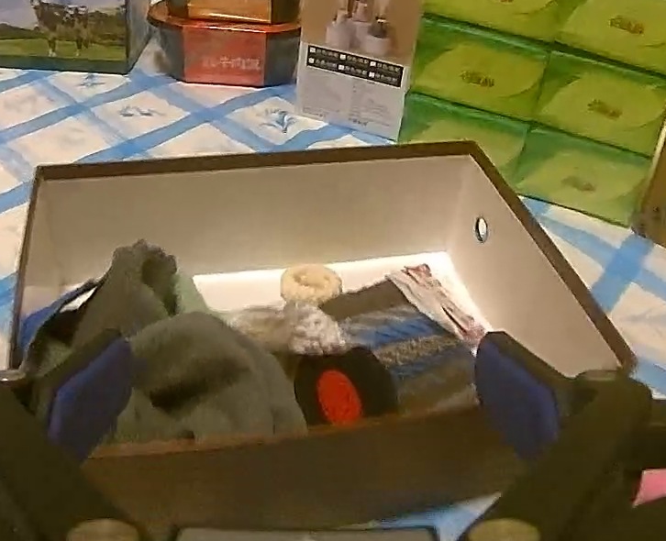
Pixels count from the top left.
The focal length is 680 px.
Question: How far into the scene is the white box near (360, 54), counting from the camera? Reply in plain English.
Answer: The camera is separated from the white box near (360, 54) by 27.9 inches.

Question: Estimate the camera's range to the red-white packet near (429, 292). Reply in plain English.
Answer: Relative to the camera, the red-white packet near (429, 292) sits at a depth of 21.2 inches.

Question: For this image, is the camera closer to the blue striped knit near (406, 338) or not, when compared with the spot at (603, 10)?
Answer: yes

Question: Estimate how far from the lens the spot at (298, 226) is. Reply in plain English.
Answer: The spot at (298, 226) has a depth from the camera of 21.5 inches.

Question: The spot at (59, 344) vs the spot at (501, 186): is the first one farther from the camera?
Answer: no

